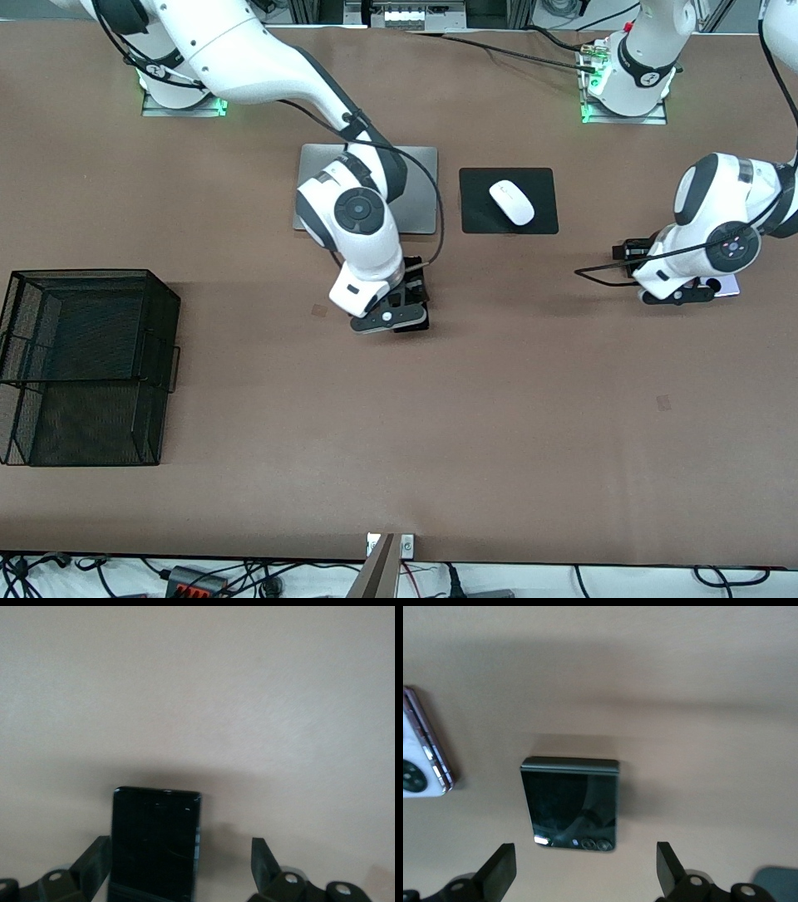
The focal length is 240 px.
By my estimate, pixel <432, 761> is one hundred seventy-five millimetres from the camera.
From where the picture was taken, the lilac-white phone at <422, 761> is about one hundred seventy-three millimetres away.
distance from the small squarish black phone at <571, 803> to the lilac-white phone at <422, 761> is roughly one hundred thirteen millimetres
From where the picture was taken, pixel <743, 758> is about one hundred sixty-two millimetres away.
For pixel <704, 666> versus pixel <537, 795>, the deeper object is pixel <537, 795>.
The camera is separated from pixel <696, 724> by one hundred fifty-five millimetres.
Pixel <696, 724> lies at a distance from pixel <702, 843> of about one hundred nine millimetres.
